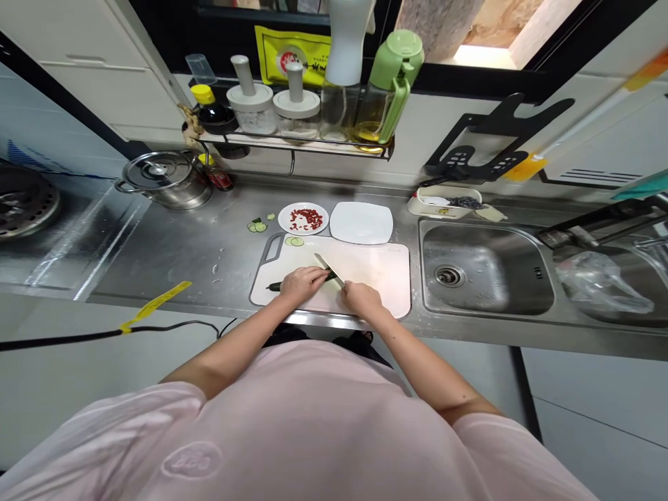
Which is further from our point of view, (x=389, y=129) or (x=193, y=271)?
(x=193, y=271)

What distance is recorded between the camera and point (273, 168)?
2.049ft

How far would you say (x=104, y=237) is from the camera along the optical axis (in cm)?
58.6

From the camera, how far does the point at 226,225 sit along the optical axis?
64.0 centimetres

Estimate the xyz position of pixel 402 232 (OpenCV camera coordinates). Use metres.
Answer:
(0.203, -0.070, 0.666)

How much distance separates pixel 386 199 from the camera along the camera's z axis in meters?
0.689

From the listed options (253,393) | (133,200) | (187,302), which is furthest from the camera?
(133,200)

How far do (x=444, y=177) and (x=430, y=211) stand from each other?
5.76 inches

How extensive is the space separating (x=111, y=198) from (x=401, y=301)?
92.8 cm

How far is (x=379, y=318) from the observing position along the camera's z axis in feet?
1.341

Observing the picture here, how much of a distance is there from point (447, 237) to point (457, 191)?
219 millimetres

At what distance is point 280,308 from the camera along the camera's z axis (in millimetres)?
443

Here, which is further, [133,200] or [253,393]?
[133,200]

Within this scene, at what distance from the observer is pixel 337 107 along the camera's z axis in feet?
1.192

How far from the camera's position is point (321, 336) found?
109.1 cm

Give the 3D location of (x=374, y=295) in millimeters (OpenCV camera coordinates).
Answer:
(80, 120, 453)

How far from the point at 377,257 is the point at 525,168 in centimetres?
43.9

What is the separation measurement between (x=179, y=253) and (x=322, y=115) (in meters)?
0.563

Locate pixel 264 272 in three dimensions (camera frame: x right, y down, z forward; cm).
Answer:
(-17.9, 7.4, 56.0)

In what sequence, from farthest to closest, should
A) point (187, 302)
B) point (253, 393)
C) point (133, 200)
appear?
point (133, 200), point (187, 302), point (253, 393)

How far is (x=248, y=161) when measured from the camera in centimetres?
61.4

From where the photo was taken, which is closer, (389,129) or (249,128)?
(389,129)

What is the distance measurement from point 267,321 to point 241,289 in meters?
0.182
